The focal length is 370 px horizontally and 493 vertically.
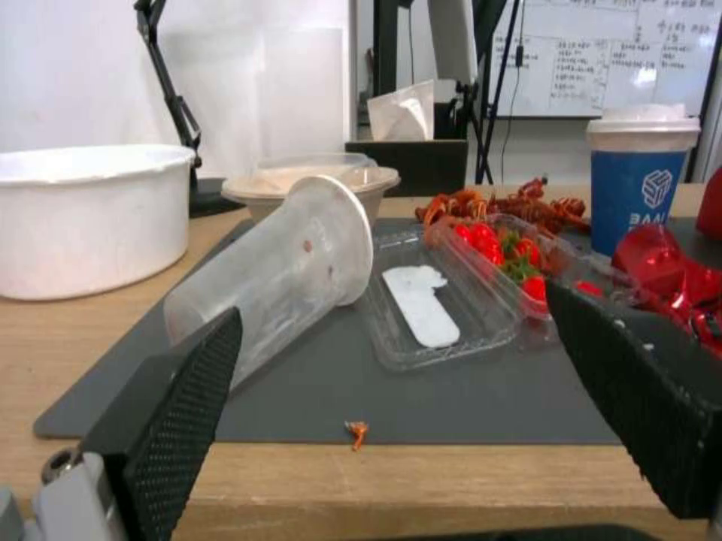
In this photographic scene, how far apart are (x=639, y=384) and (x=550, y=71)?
2.766 metres

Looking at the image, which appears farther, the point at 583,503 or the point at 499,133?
the point at 499,133

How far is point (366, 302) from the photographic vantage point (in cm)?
31.7

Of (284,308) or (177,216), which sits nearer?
(284,308)

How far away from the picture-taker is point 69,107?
0.745 metres

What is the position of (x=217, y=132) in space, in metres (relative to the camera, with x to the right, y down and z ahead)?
(-0.297, -0.221, 0.762)

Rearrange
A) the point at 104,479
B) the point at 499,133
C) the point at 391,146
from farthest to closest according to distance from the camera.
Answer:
the point at 499,133
the point at 391,146
the point at 104,479

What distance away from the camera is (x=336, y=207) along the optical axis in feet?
0.933

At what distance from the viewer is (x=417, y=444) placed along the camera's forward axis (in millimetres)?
196

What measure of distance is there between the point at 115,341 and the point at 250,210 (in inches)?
6.40

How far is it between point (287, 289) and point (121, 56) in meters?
0.722

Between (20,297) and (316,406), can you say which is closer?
(316,406)

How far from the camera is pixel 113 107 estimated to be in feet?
2.447

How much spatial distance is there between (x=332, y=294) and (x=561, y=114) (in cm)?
269.9

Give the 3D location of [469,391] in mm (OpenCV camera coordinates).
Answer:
(69, 56, 231)

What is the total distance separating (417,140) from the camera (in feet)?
2.300

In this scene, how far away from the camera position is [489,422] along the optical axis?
8.20 inches

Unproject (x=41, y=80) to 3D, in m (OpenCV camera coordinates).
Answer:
(-0.642, -0.292, 0.731)

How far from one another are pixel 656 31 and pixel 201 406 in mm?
3212

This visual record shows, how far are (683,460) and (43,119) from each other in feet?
3.358

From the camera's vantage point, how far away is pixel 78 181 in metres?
0.311

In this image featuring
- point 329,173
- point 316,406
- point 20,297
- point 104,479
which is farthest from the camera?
point 329,173

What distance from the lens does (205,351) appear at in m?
0.093
